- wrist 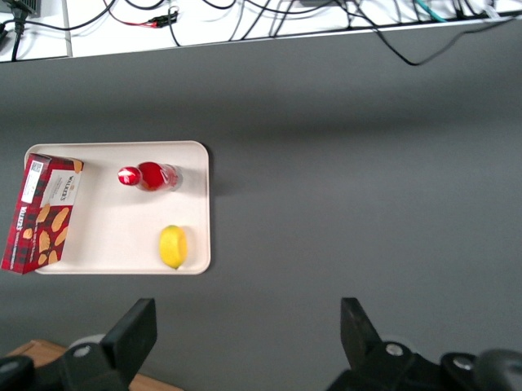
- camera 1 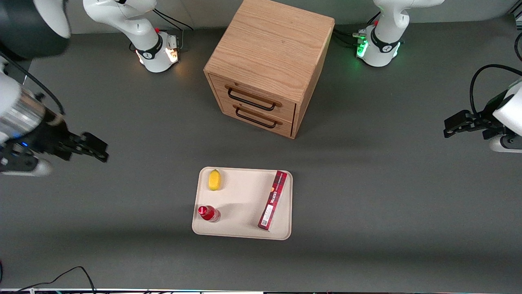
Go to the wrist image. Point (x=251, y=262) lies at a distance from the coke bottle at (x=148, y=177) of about 11 in.
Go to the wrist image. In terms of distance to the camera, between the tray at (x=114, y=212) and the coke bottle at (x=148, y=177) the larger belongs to the tray.
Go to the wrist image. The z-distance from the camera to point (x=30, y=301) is 26 in.
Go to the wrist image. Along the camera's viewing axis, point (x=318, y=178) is 25 in out.
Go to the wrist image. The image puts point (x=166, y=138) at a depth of 25 in.
